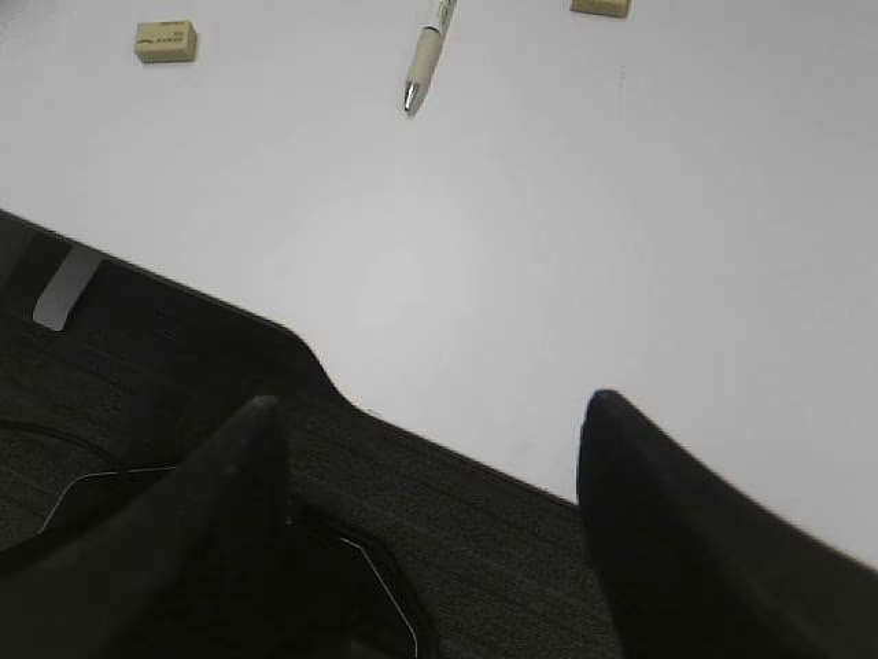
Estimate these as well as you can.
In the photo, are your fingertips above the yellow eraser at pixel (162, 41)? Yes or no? No
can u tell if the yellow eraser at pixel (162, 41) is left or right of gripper Left
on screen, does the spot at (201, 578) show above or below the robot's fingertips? Below
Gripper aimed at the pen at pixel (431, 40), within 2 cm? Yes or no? No
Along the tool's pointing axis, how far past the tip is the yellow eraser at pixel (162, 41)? 33.2 cm
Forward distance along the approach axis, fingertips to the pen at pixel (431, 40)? 32.0 cm
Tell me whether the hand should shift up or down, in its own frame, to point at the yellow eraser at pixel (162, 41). Up
